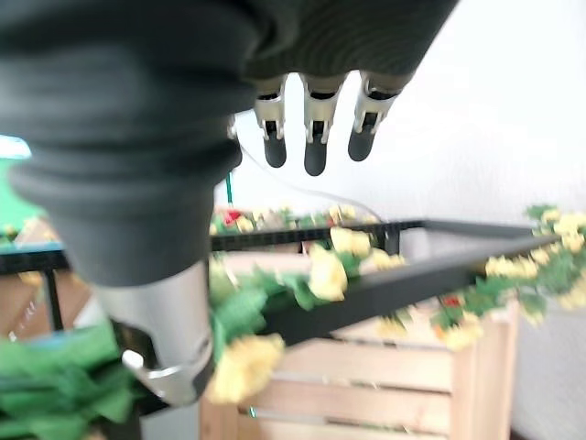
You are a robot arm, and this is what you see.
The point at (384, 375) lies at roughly 53.6 centimeters from the camera.
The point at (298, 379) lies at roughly 55.0 centimeters from the camera.
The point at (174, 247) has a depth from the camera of 6.3 centimeters.
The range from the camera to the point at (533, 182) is 77.0 centimeters.
